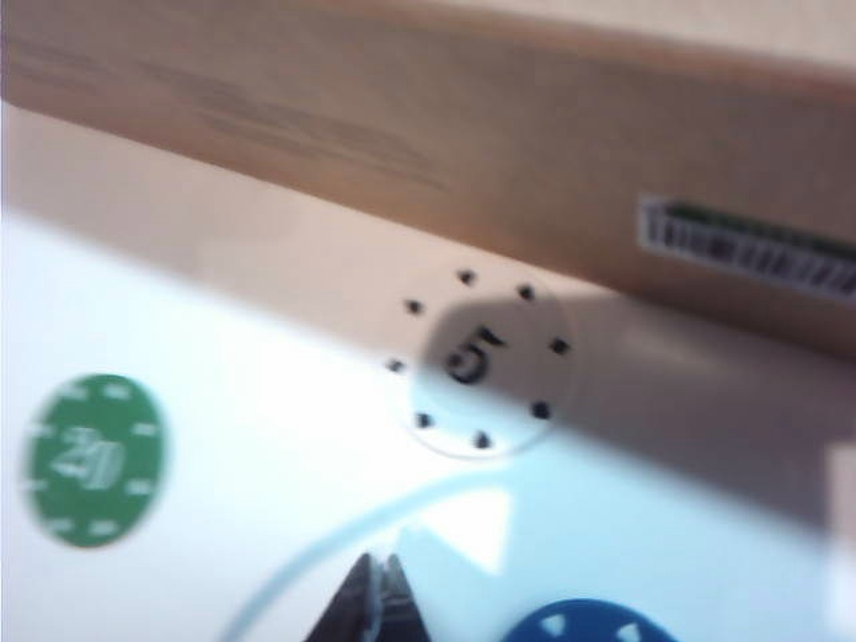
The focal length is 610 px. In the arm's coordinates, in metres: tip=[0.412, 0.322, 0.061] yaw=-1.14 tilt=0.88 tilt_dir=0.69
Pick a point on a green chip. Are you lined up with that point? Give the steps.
Green chip: pixel (96, 447)
Where the gripper would land, going straight down: (420, 548)
Offset right in the picture ~ -0.078 m
Offset up in the picture ~ 0.018 m
Picture right, in the arm's axes = (cos(yaw), sin(yaw)) = (cos(-1.14), sin(-1.14)) = (0.418, -0.909)
Picture up, in the arm's axes = (-sin(yaw), cos(yaw)) = (0.909, 0.418)
Move = offset right * picture right + offset up * picture up = -0.078 * (0.418, -0.909) + 0.018 * (0.909, 0.418) = (-0.016, 0.078) m
Goal = tip + move = (0.412, 0.322) + (-0.016, 0.078) = (0.396, 0.400) m
Length of the move = sqrt((-0.016)**2 + 0.078**2) = 0.080 m
Lined up (within 0.02 m)? 0.080 >= 0.02, so no
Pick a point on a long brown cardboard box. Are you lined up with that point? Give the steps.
Long brown cardboard box: pixel (512, 127)
Where the gripper would land, going straight down: (420, 548)
Offset right in the picture ~ 0.028 m
Offset up in the picture ~ 0.051 m
Picture right, in the arm's axes = (cos(yaw), sin(yaw)) = (cos(-1.14), sin(-1.14)) = (0.418, -0.909)
Picture up, in the arm's axes = (-sin(yaw), cos(yaw)) = (0.909, 0.418)
Move = offset right * picture right + offset up * picture up = 0.028 * (0.418, -0.909) + 0.051 * (0.909, 0.418) = (0.058, -0.004) m
Goal = tip + move = (0.412, 0.322) + (0.058, -0.004) = (0.470, 0.318) m
Length of the move = sqrt(0.058**2 + (-0.004)**2) = 0.058 m
Lined up (within 0.02 m)? 0.058 >= 0.02, so no
